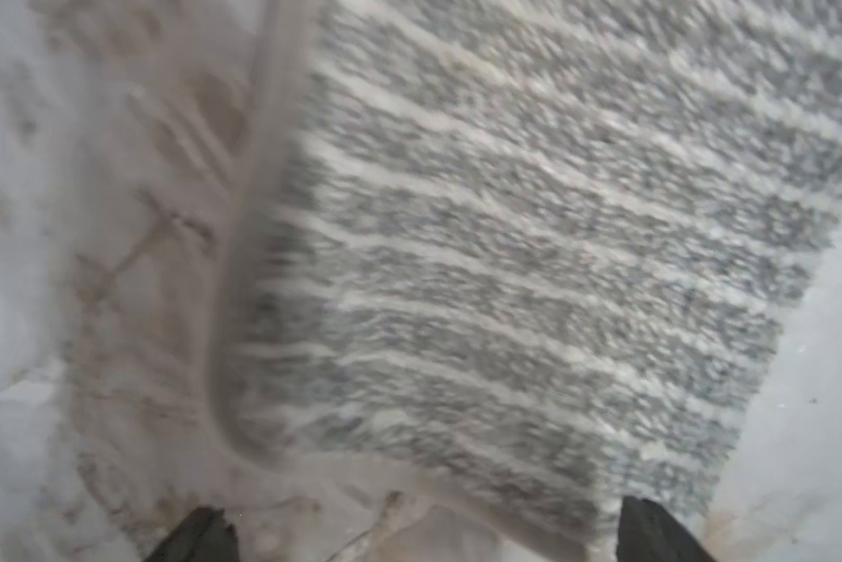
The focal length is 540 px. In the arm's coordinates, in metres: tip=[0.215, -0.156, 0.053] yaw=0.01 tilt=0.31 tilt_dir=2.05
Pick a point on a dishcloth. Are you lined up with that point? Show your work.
Dishcloth: pixel (586, 139)
Spot straight below the gripper: (455, 393)
Gap right in the image ≈ 0.028 m
Gap up in the image ≈ 0.061 m
Image right, in the arm's axes = (cos(yaw), sin(yaw)) = (cos(0.01), sin(0.01)) = (1.000, 0.010)
Image up, in the arm's axes = (-sin(yaw), cos(yaw)) = (-0.010, 1.000)
Move = gap right * image right + gap up * image up = 0.028 * (1.000, 0.010) + 0.061 * (-0.010, 1.000) = (0.027, 0.061) m
Goal = tip + move = (0.215, -0.156) + (0.027, 0.061) = (0.242, -0.095) m
Distance to move = sqrt(0.027^2 + 0.061^2) = 0.067 m
Lined up (within 0.02 m)? 0.067 >= 0.02, so no
